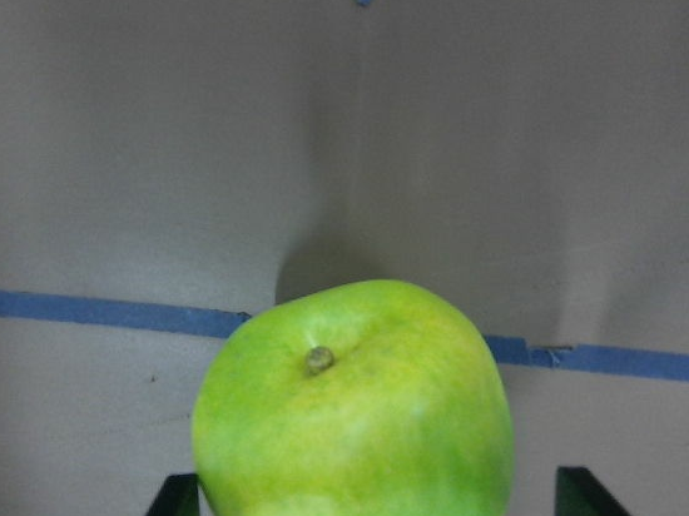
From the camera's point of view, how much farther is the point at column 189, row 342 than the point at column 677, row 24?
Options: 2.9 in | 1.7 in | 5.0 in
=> 1.7 in
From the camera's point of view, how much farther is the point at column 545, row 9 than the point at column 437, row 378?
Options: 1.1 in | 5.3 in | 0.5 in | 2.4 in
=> 1.1 in
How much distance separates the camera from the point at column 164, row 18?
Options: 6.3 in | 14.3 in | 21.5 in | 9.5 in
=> 6.3 in
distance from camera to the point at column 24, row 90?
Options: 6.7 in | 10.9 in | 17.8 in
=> 6.7 in
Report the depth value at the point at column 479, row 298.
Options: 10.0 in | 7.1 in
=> 7.1 in
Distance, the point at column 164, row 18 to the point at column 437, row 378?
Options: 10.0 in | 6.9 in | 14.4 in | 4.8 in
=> 4.8 in
